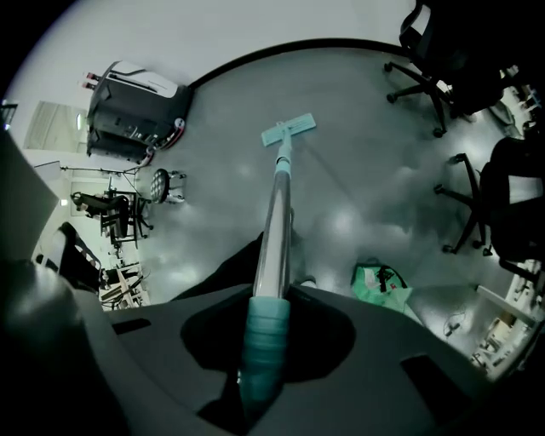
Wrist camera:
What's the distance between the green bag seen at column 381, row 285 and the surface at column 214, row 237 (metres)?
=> It's about 1.131m.
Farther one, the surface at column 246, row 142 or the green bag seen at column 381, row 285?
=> The surface at column 246, row 142 is the farther one.
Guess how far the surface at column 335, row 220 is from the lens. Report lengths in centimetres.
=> About 69.7cm from the camera.
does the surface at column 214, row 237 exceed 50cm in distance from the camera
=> yes
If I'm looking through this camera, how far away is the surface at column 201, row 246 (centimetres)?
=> 107.3cm.
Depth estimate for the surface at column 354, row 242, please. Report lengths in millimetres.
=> Roughly 663mm from the viewpoint.
